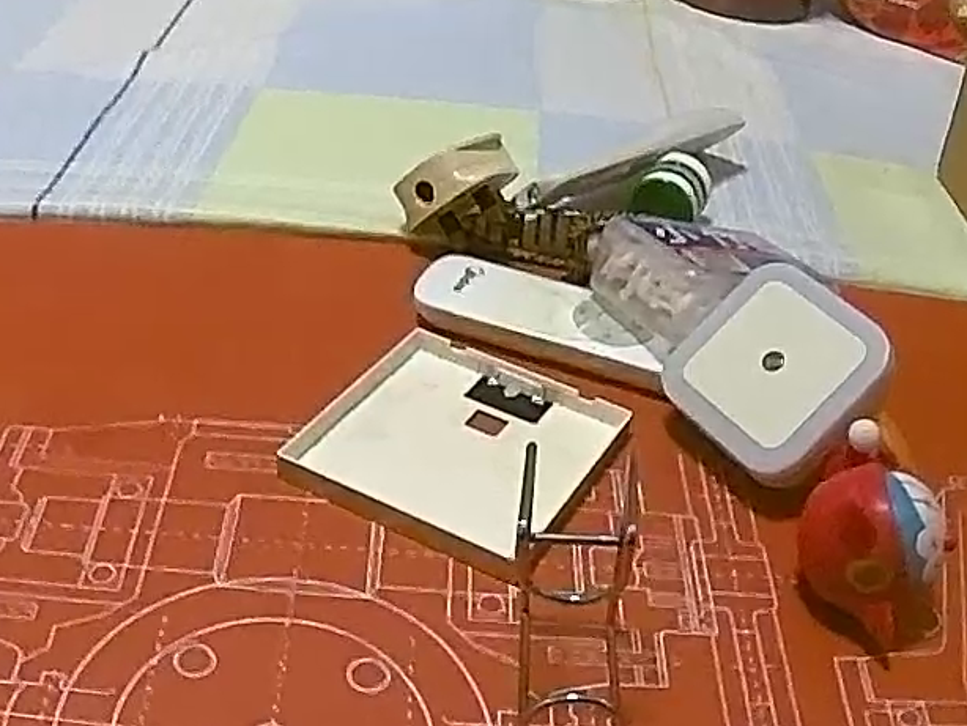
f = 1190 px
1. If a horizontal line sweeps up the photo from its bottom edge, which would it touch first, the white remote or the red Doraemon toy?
the red Doraemon toy
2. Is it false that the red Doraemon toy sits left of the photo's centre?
yes
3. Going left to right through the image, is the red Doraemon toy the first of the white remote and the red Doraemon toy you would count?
no
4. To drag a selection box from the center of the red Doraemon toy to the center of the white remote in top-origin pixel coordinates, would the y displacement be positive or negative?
negative
